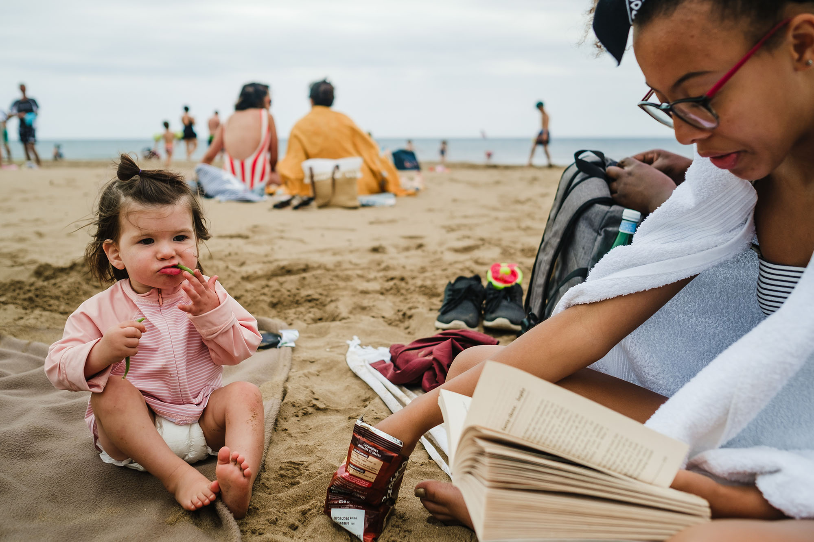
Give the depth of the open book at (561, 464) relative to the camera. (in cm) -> 46.7 cm
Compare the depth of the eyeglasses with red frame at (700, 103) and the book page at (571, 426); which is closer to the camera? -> the book page
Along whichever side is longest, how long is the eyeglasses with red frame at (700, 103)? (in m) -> 0.133 m
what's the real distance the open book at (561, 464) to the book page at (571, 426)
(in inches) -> 1.1 in
